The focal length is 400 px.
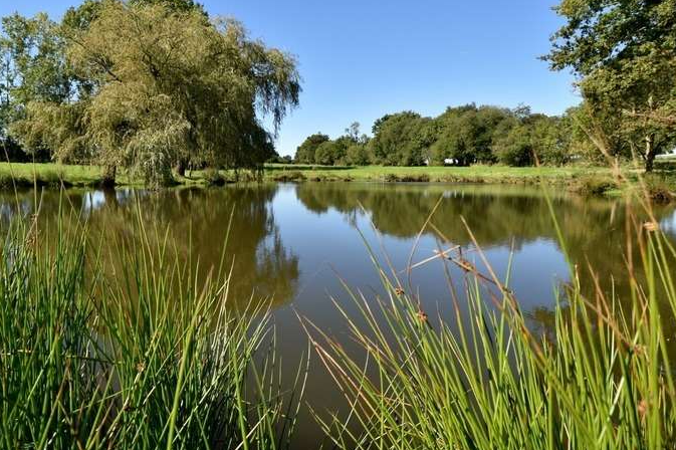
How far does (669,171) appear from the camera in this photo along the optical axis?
658 inches

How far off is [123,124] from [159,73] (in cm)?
168

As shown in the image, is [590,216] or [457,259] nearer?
[457,259]

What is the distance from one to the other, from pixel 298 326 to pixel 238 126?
34.4 feet

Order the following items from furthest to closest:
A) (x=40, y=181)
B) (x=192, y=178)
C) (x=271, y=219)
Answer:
1. (x=192, y=178)
2. (x=40, y=181)
3. (x=271, y=219)

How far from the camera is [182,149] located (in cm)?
978

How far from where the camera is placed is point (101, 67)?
1157cm

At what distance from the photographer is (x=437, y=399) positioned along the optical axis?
87 centimetres

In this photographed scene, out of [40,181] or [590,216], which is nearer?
[590,216]

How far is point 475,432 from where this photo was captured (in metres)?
0.71

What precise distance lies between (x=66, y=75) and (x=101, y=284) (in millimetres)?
18997

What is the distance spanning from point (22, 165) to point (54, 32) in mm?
6209

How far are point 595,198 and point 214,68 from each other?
45.6ft

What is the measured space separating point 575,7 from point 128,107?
38.2 ft

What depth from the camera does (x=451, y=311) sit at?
10.5 feet

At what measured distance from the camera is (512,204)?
12.9 meters

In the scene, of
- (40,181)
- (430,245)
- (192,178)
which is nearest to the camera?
(430,245)

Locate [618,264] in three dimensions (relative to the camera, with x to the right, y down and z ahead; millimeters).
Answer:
(3342, 468, 4880)

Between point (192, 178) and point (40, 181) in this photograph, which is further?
point (192, 178)

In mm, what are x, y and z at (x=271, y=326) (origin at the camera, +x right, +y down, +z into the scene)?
(-449, 687, 2749)

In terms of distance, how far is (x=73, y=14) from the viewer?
1973 centimetres

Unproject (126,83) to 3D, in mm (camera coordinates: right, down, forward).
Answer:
(-5628, -3752, 10448)

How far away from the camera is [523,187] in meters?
23.1
